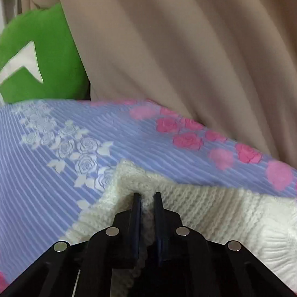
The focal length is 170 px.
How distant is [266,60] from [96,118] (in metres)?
0.211

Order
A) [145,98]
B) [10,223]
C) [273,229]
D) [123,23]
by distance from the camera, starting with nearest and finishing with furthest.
[273,229]
[10,223]
[123,23]
[145,98]

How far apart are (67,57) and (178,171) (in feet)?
0.965

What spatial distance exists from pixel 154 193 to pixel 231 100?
0.121m

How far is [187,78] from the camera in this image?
0.564 feet

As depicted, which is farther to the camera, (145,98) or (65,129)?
(145,98)

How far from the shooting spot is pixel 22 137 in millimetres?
204

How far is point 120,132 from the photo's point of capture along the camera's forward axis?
204 mm

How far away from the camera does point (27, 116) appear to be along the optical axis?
24.6 cm

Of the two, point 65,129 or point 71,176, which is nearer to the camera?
point 71,176

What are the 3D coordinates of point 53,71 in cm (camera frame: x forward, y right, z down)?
(27.6, -19.1, -16.0)

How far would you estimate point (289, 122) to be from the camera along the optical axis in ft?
0.383

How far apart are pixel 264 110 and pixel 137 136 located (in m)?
0.145

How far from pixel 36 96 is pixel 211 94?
341 mm

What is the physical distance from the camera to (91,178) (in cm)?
14.7

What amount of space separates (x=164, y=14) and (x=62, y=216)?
0.669ft

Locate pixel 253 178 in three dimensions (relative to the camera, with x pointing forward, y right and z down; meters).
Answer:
(0.154, 0.113, 0.031)

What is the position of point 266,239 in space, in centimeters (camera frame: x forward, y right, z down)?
(9.2, 9.2, 6.9)

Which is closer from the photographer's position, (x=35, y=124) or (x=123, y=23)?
(x=123, y=23)

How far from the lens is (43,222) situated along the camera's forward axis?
0.121m

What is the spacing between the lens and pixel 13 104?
0.985 ft

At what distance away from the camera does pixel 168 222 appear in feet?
0.283

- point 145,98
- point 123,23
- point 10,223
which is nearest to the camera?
point 10,223
